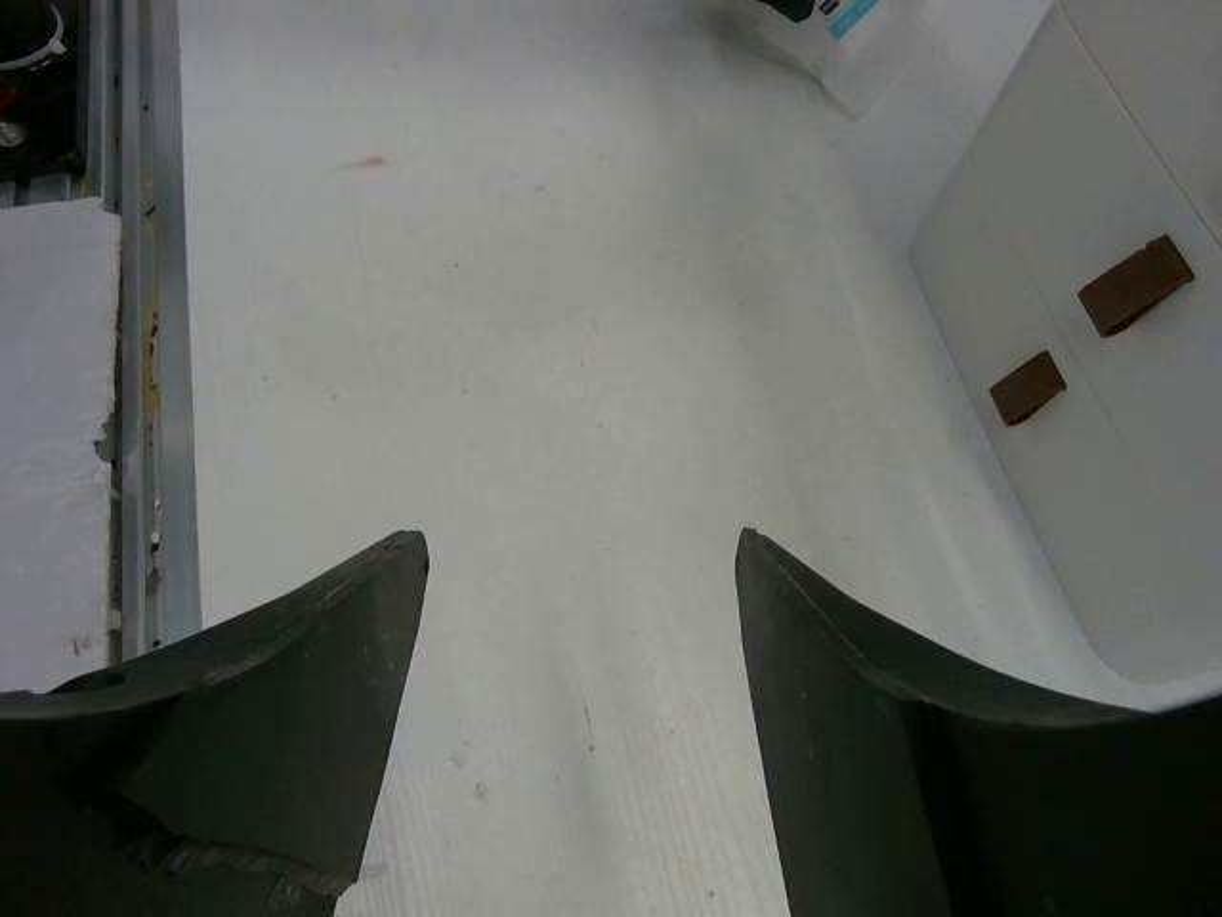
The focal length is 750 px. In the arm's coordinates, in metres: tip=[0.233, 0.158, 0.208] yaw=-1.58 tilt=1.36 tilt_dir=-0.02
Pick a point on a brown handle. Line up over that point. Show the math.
Brown handle: at (1156, 272)
Spot straight below the gripper: (560, 710)
Error right in the image ≈ 0.205 m
Error up in the image ≈ 0.134 m
Image right, in the arm's axes = (cos(yaw), sin(yaw)) = (cos(-1.58), sin(-1.58)) = (-0.009, -1.000)
Image up, in the arm's axes = (-sin(yaw), cos(yaw)) = (1.000, -0.009)
Move = error right * image right + error up * image up = 0.205 * (-0.009, -1.000) + 0.134 * (1.000, -0.009) = (0.132, -0.206) m
Goal = tip + move = (0.233, 0.158) + (0.132, -0.206) = (0.365, -0.048) m
Length of the move = sqrt(0.132^2 + (-0.206)^2) = 0.245 m
Lined up already (within 0.02 m)? 0.245 >= 0.02, so no
